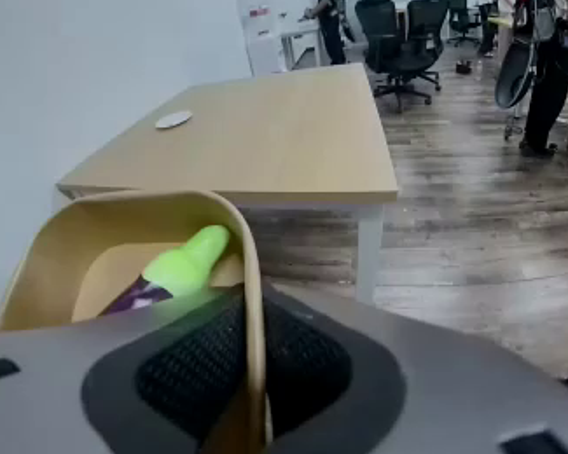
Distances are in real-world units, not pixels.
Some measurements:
| dist pixel 123,60 to pixel 151,102 | 24.9 cm |
| pixel 114,51 observed depth | 79.7 cm |
| pixel 383,247 distance from lens | 126.8 cm |
| depth of pixel 91,25 | 65.8 cm |
| dist pixel 425,185 to pixel 114,51 | 178.7 cm |
| pixel 425,185 depth from viewpoint | 150.7 cm |
| sensor-to-pixel 151,102 distance | 107.2 cm |
